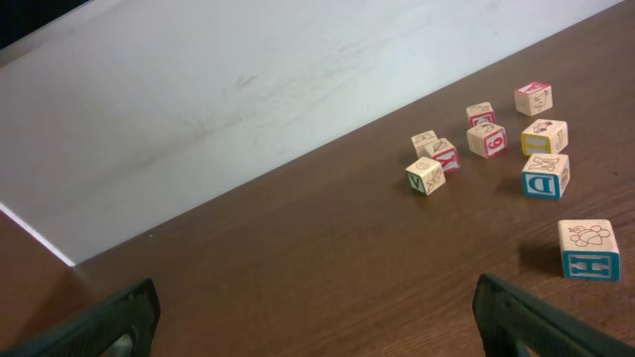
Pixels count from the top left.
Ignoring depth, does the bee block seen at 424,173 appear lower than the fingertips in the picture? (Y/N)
N.
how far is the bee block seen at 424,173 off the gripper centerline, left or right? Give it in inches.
Probably 4.8in to the right.
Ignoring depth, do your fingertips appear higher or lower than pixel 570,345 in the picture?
The fingertips are higher in the picture.
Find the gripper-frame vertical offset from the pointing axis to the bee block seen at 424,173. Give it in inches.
Move 3.3in down.
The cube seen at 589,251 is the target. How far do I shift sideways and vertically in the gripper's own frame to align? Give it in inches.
It's 7.3in to the right and 2.6in down.
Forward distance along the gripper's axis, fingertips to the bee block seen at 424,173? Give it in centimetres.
Close to 26.4cm.
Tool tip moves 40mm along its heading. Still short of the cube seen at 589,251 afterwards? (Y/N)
Y
